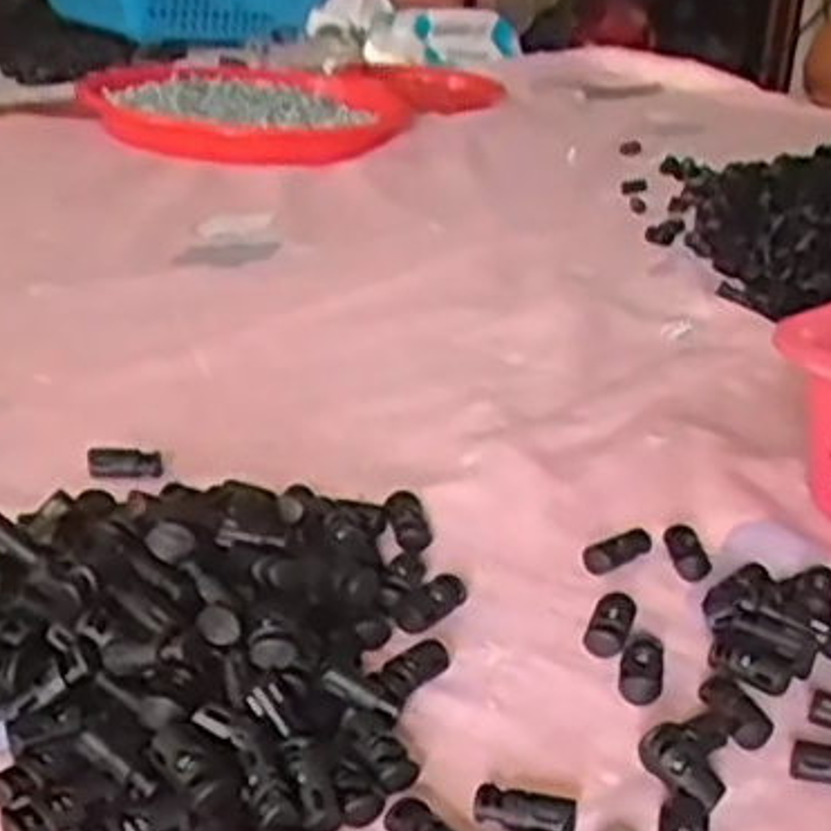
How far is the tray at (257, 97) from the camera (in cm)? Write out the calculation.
Endpoints: (77, 99), (411, 118)
True span: about 27.2 cm
Span in pixels = sqrt((411 - 77)^2 + (118 - 99)^2) = 335 px
Focal length: about 1270 px
Depth = focal length * true span / span in pixels = 1270 * 27.2 / 335 = 103.1 cm
